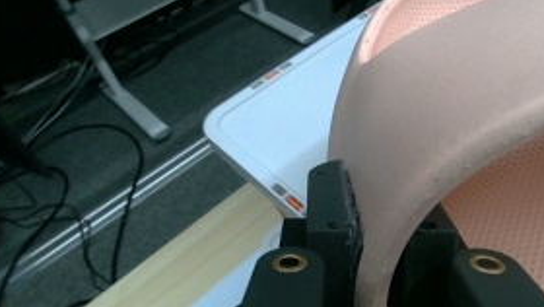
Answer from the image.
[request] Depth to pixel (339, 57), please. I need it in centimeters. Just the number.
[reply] 30.8
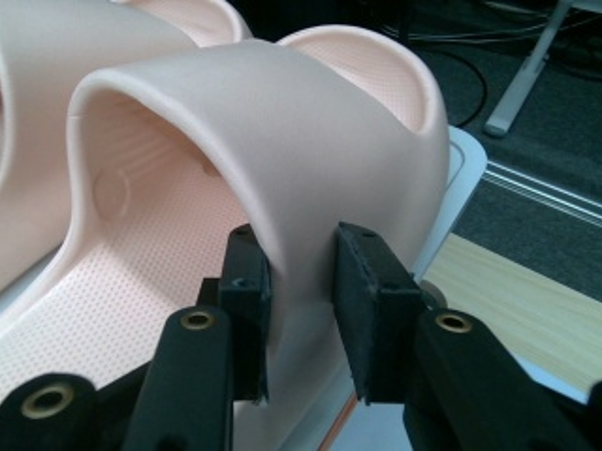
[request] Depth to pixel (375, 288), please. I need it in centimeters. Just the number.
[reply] 7.3
